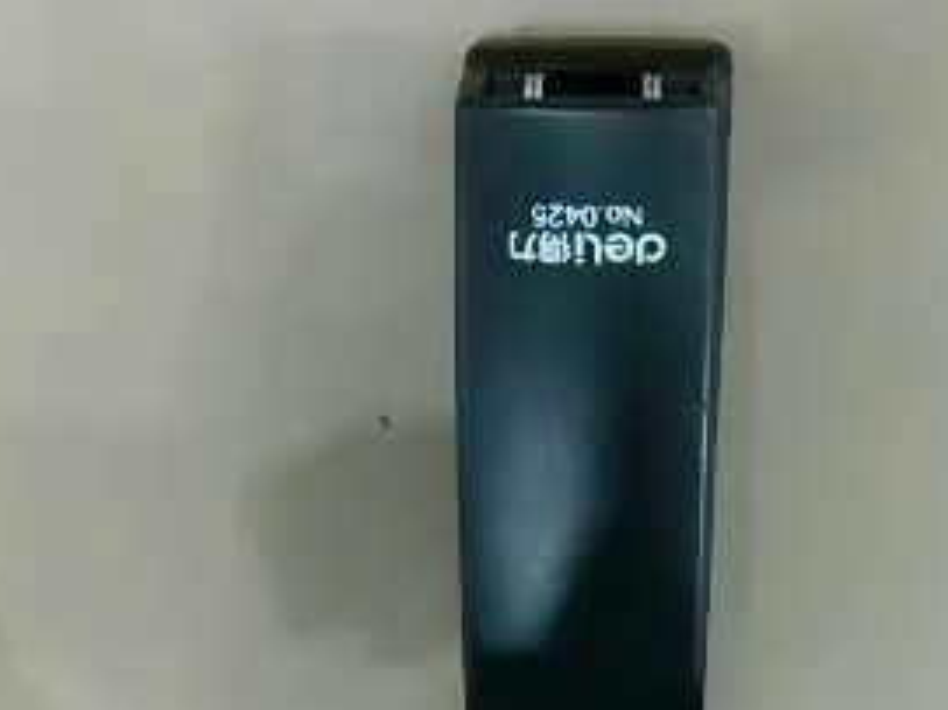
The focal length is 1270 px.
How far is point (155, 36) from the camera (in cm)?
15.3
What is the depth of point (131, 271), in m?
0.17
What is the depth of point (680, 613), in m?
0.14
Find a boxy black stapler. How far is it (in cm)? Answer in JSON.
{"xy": [589, 145], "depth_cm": 12.4}
